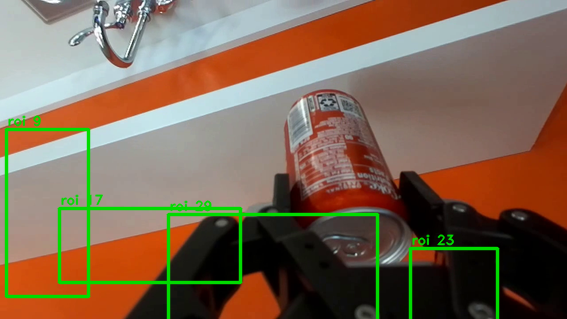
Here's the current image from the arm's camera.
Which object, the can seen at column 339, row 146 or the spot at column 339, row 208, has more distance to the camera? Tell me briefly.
The can seen at column 339, row 146 is further.

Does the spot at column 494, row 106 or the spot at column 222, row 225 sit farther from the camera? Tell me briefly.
That would be the spot at column 494, row 106.

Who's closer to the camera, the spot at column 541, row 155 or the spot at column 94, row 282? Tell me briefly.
The spot at column 541, row 155 is closer to the camera.

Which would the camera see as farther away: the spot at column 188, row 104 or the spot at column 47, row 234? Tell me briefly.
The spot at column 47, row 234 is farther.

